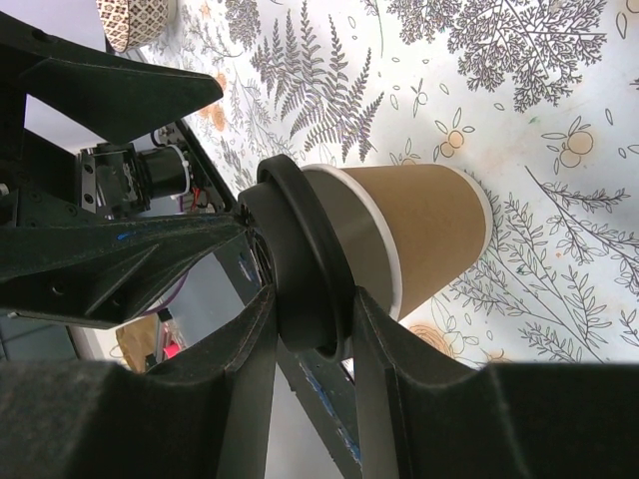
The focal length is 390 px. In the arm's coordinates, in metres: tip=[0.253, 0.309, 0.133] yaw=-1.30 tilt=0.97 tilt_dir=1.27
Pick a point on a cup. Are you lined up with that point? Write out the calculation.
Cup: at (411, 224)
Spot straight below the gripper: (482, 226)
Gap right in the picture ≈ 0.006 m (as if seen from straight overhead; perspective puts the point's pixel left of the landing spot)
Gap up in the picture ≈ 0.019 m
Picture right, in the arm's axes = (cos(yaw), sin(yaw)) = (cos(-1.30), sin(-1.30)) = (0.267, -0.964)
Picture up, in the arm's axes = (-sin(yaw), cos(yaw)) = (0.964, 0.267)
Move = gap right × picture right + gap up × picture up = 0.006 × (0.267, -0.964) + 0.019 × (0.964, 0.267) = (0.020, -0.001) m
New position = tip + move = (0.253, 0.309) + (0.020, -0.001) = (0.273, 0.308) m
Length of the move = √(0.020² + (-0.001)²) = 0.02002 m
Lined up (within 0.02 m)? 0.02002 ≥ 0.02, so no
